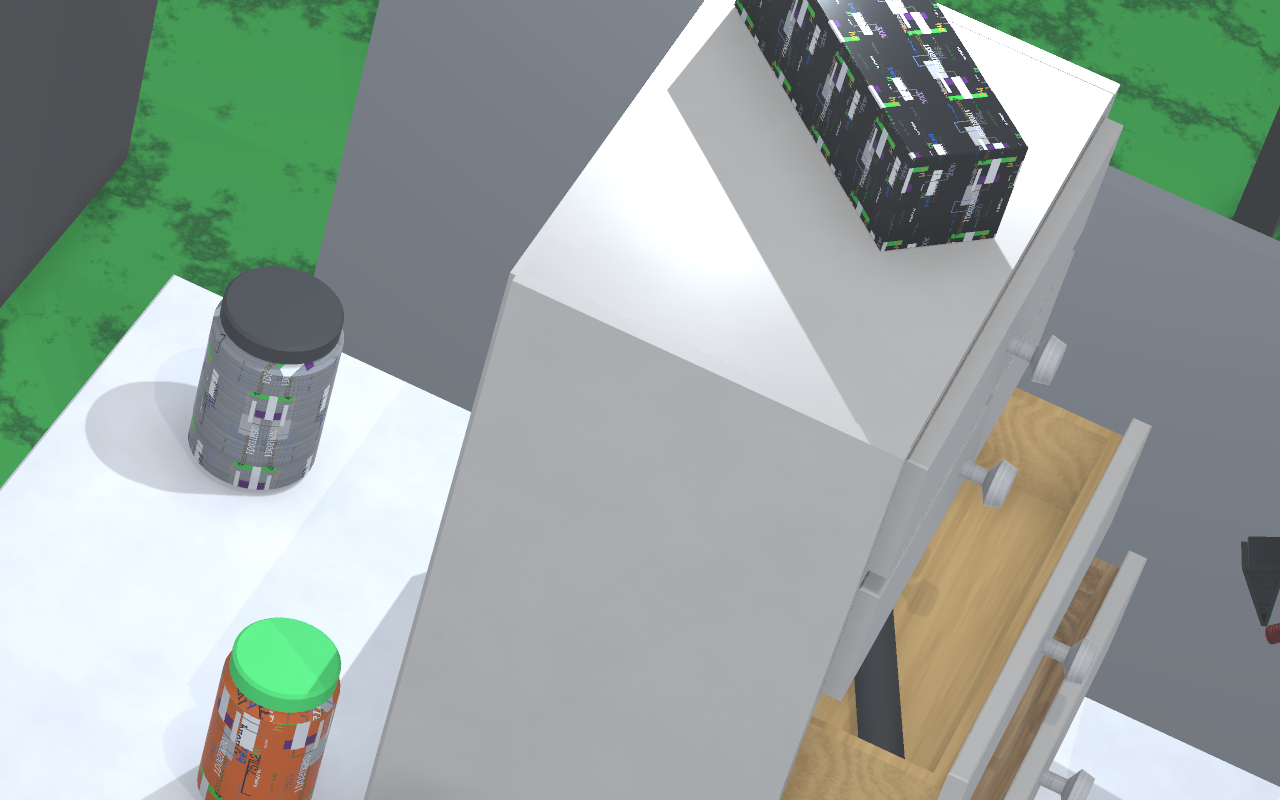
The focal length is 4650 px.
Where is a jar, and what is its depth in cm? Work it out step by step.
Location: (271, 714)
Edges: (215, 701), (329, 728)
Span in the image = √((329 − 215)² + (728 − 701)²) = 117 px
Actual span ≈ 6.7 cm
Depth = focal length × actual span / span in the image = 4650 × 6.7 / 117 = 266.3 cm
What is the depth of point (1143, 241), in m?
3.16
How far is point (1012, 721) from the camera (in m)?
2.76
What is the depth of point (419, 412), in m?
3.00
